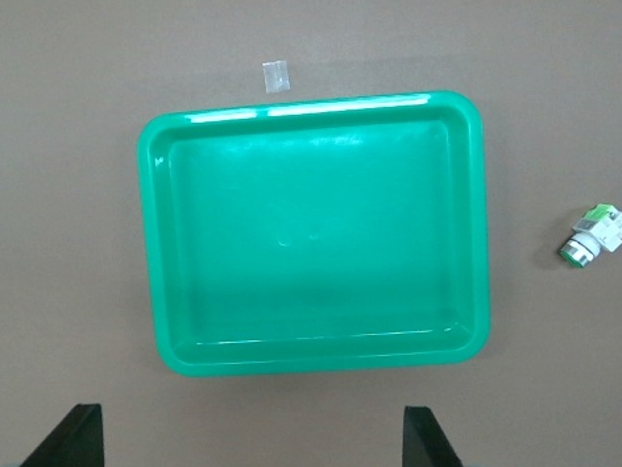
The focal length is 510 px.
The z-distance from the camera to the point at 120,400 is 54.8cm.
The green tray at 314,231 is at a depth of 52.4cm.
The point at 544,370 sits 54.2cm from the camera.
Seen from the camera, the point at 613,147 lies at a depth of 51.4cm.
The z-distance from the camera to the point at 414,53 is 50.3cm.
